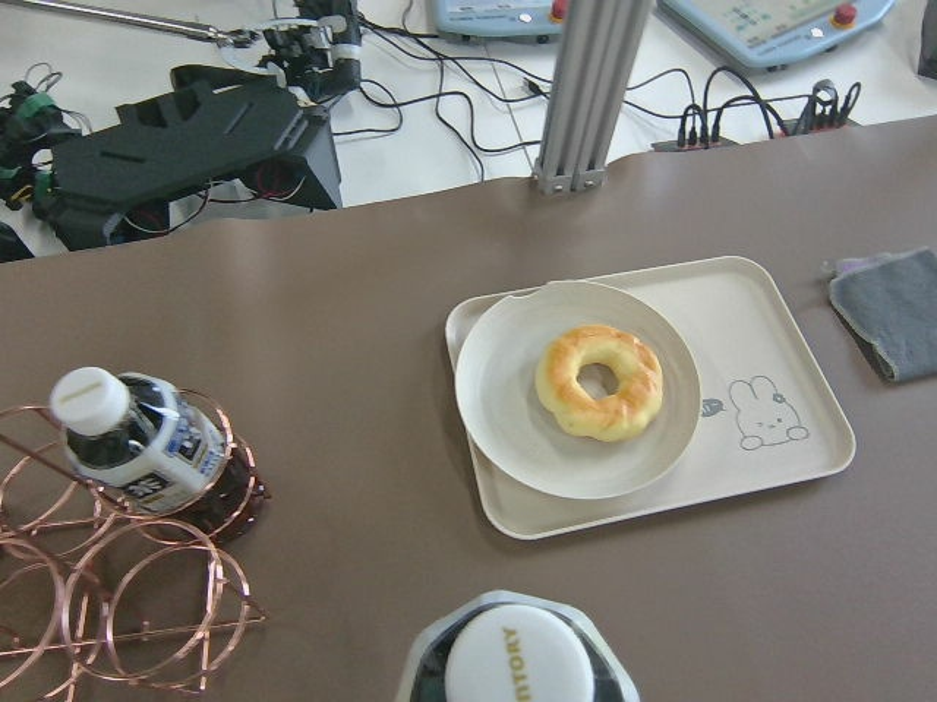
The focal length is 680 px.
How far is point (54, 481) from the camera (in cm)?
52.3
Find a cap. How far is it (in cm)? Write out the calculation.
Position in the image: (90, 401)
Endpoints: (65, 376), (115, 426)
Size in the image = √((115 − 65)² + (426 − 376)²) = 71 px
Real size ≈ 3.3 cm
Distance = focal length × real size / size in the image = 680 × 3.3 / 71 = 31.6 cm
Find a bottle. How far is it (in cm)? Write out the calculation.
Position in the image: (138, 439)
Endpoints: (127, 497), (186, 402)
Size in the image = √((186 − 127)² + (497 − 402)²) = 112 px
Real size ≈ 5.9 cm
Distance = focal length × real size / size in the image = 680 × 5.9 / 112 = 35.8 cm
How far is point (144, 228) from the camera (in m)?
0.697
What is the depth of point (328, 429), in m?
0.550
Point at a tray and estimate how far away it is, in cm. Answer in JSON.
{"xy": [763, 379], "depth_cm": 58.4}
